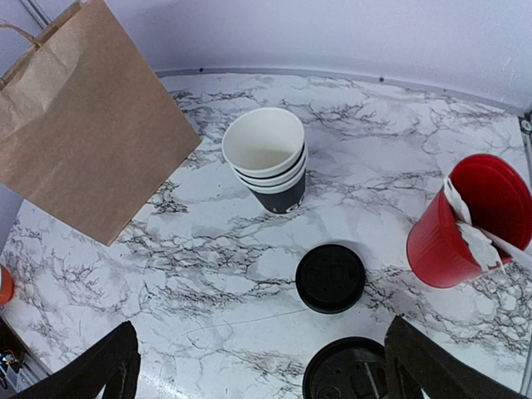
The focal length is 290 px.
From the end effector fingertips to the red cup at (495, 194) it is 300 millimetres.
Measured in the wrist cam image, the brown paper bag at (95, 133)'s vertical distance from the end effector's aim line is 14 millimetres up.
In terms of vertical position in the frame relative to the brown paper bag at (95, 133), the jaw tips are further down.
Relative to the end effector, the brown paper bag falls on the left.
